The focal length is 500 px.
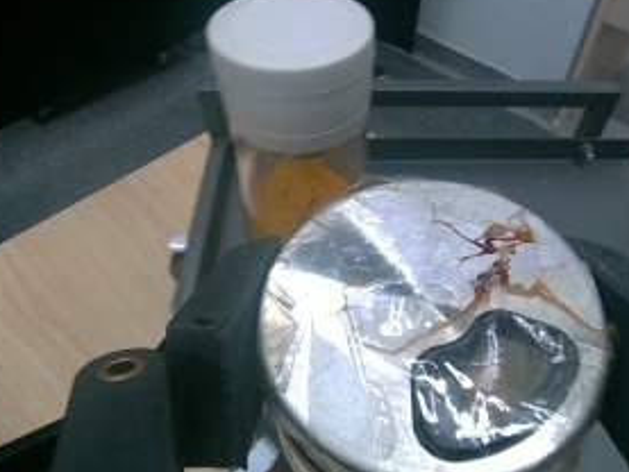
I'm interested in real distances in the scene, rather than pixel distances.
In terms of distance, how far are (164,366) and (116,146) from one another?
1.54m

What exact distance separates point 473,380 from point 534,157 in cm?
26.1

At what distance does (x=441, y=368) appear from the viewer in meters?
0.07

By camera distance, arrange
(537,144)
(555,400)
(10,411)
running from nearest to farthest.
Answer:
(555,400) < (537,144) < (10,411)

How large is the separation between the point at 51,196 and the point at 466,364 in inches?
57.94

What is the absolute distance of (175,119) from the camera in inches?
61.66

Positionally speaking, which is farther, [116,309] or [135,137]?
[135,137]

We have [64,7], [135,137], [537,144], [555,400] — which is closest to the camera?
[555,400]

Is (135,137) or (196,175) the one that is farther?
(135,137)

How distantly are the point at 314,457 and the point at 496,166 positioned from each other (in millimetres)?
262

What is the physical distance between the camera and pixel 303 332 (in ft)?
0.26

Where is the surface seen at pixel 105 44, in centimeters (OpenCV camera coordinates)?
(-53.8, -50.0, 135.8)

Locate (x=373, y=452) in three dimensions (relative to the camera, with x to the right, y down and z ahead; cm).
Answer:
(0.8, 2.9, 6.6)

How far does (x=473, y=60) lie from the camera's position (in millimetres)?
1891

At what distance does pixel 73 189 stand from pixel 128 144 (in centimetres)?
20.9

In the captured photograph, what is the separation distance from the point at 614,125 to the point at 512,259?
1.88m

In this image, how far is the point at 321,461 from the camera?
69mm

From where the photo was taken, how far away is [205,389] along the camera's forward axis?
0.241 feet

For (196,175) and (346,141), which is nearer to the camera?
(346,141)

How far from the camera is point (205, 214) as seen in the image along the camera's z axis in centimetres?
25.8

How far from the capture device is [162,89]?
1.67m

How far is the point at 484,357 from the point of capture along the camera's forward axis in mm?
71

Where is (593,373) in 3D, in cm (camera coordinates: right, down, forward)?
(4.1, 2.0, 6.9)
